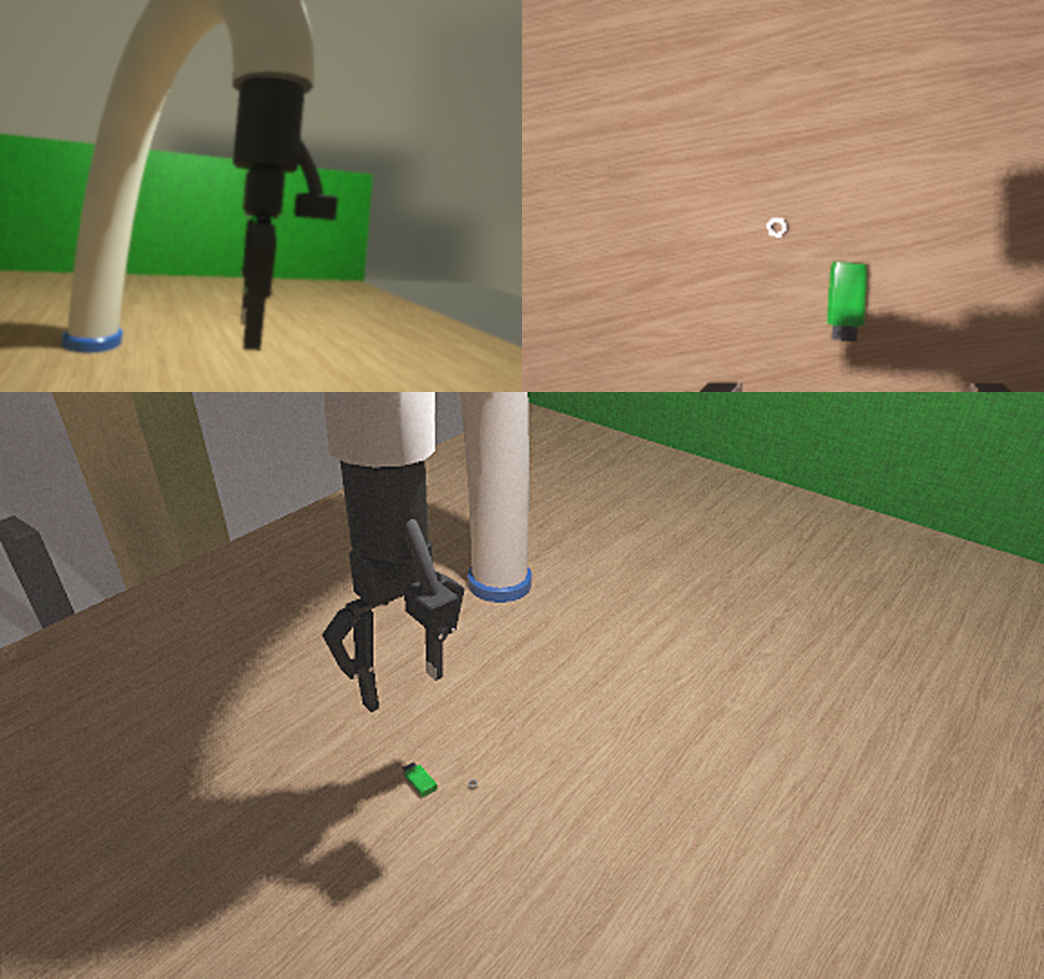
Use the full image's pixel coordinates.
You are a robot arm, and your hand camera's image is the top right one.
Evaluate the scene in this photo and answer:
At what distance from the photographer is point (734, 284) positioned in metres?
0.241

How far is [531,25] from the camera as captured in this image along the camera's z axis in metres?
0.268

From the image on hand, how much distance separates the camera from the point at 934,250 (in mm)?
223

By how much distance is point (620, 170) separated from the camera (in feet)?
0.838

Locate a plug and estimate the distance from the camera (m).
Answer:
(846, 298), 0.220 m

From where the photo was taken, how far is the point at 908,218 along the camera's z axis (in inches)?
8.90

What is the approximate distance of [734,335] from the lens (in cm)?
24.0

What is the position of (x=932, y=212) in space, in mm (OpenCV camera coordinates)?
(86, 10, 224)

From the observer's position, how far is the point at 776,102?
0.796 ft

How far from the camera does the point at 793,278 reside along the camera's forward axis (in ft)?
0.773
